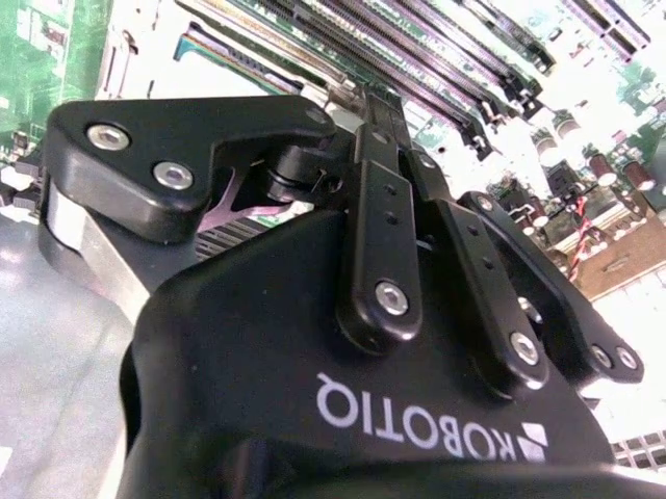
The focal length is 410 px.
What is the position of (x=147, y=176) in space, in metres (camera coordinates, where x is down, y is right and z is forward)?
(-0.013, -0.035, 0.078)

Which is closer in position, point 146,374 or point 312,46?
point 146,374

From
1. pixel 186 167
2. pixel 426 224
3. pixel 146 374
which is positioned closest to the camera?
pixel 146 374

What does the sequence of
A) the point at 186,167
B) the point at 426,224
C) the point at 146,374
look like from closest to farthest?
the point at 146,374 → the point at 186,167 → the point at 426,224

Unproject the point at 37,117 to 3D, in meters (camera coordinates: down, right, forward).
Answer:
(-0.043, -0.100, 0.139)

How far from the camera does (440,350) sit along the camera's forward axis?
0.081 meters

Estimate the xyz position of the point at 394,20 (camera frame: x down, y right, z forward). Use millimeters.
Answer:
(-71, 20, 130)

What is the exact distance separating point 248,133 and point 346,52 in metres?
0.054

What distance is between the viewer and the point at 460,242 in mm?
102

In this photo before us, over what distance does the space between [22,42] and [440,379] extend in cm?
15.1

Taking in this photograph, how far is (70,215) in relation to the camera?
3.34 inches

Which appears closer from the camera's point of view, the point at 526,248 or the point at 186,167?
the point at 186,167

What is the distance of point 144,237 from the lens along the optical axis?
0.262 ft

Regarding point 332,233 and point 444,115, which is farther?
point 444,115

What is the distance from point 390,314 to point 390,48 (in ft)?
0.328

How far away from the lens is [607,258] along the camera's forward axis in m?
0.173

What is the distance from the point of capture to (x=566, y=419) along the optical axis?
3.26 inches

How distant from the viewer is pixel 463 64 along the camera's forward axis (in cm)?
13.9

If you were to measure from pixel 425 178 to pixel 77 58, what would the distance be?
0.377 feet

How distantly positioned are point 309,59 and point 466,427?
117 mm

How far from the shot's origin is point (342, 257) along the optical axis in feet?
0.279

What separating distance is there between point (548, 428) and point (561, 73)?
11.7 cm

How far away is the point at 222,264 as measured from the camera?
7.3 cm
